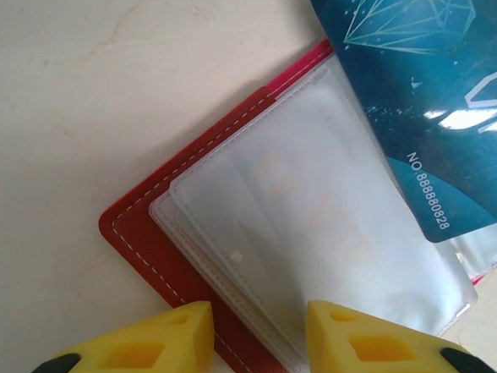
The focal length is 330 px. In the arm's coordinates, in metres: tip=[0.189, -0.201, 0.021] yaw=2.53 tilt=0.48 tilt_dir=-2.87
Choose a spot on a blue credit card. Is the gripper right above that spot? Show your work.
Blue credit card: at (433, 58)
Going straight down, the gripper lands at: (256, 312)
Error right in the picture ≈ 0.043 m
Error up in the picture ≈ 0.071 m
Picture right, in the arm's axes = (cos(yaw), sin(yaw)) = (cos(2.53), sin(2.53)) = (-0.819, 0.574)
Picture up, in the arm's axes = (-sin(yaw), cos(yaw)) = (-0.574, -0.819)
Move = error right × picture right + error up × picture up = 0.043 × (-0.819, 0.574) + 0.071 × (-0.574, -0.819) = (-0.076, -0.033) m
New position = tip + move = (0.189, -0.201) + (-0.076, -0.033) = (0.113, -0.234) m
Distance to move = √((-0.076)² + (-0.033)²) = 0.083 m
Lined up (within 0.02 m)? 0.083 ≥ 0.02, so no
